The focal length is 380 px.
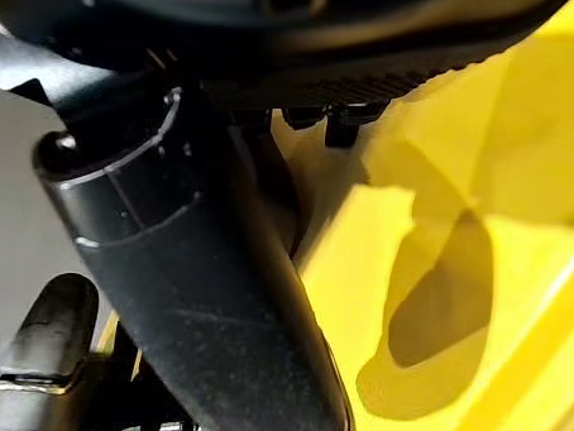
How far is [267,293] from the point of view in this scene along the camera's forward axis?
7.5cm

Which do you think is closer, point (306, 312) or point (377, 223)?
point (306, 312)

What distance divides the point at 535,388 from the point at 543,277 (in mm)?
39

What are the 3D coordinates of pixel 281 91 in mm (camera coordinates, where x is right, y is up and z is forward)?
(-1, 23, 70)

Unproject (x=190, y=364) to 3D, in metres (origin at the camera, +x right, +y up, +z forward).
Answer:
(-0.020, -0.031, 0.077)

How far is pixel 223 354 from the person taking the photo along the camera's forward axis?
7.8cm

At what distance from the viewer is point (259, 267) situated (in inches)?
2.92

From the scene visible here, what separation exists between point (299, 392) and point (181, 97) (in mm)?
67

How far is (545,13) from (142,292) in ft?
0.270

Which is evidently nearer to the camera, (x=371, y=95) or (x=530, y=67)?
(x=371, y=95)

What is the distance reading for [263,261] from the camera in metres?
0.075

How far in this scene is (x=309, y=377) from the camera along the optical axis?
0.280 ft

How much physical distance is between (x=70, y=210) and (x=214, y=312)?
32 millimetres

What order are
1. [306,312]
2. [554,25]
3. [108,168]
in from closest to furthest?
[108,168]
[306,312]
[554,25]

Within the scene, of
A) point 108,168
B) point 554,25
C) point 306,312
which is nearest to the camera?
point 108,168

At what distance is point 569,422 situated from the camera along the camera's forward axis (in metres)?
0.128

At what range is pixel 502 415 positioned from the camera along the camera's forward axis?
13.7cm

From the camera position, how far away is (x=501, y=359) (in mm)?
134

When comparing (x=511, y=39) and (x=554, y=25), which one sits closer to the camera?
(x=511, y=39)

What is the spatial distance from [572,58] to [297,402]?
0.131 meters

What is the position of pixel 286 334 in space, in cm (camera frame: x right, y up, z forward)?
(0.0, -2.5, 7.9)

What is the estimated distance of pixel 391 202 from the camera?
158mm
